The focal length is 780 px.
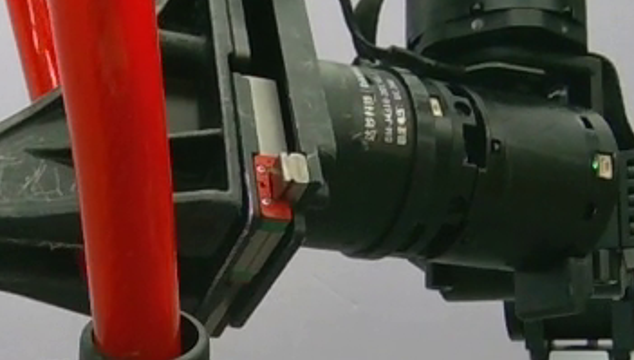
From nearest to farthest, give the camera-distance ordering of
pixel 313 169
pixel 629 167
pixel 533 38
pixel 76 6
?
pixel 76 6 < pixel 313 169 < pixel 533 38 < pixel 629 167

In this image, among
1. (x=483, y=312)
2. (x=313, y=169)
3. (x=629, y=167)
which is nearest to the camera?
(x=313, y=169)

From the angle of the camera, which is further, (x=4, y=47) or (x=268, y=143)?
(x=4, y=47)

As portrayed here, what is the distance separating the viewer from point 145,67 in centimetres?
8.7

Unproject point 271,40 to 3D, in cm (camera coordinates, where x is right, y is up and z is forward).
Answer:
(-1.3, 3.6, 21.3)

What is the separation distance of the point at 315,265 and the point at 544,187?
62.6 centimetres

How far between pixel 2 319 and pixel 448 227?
82.6cm

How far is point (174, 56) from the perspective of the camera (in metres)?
0.20

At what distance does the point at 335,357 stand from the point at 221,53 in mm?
702

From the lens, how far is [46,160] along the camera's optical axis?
17.7 centimetres

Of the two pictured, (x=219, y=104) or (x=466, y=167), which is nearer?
(x=219, y=104)

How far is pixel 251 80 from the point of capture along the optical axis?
202 millimetres

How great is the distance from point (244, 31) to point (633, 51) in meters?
0.65

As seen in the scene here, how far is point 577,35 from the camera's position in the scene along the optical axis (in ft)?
0.86

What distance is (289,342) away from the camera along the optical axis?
2.853 feet

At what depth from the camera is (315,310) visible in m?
0.86

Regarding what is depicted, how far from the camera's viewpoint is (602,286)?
27.8cm

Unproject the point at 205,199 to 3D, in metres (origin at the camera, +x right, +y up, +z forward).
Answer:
(-0.025, -0.004, 0.172)

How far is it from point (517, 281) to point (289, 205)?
0.11 meters

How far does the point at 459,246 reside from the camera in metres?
0.23

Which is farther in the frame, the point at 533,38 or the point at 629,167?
the point at 629,167

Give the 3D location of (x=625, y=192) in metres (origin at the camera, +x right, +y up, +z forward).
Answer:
(0.099, -0.006, 0.284)

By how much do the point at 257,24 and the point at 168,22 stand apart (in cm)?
2.4
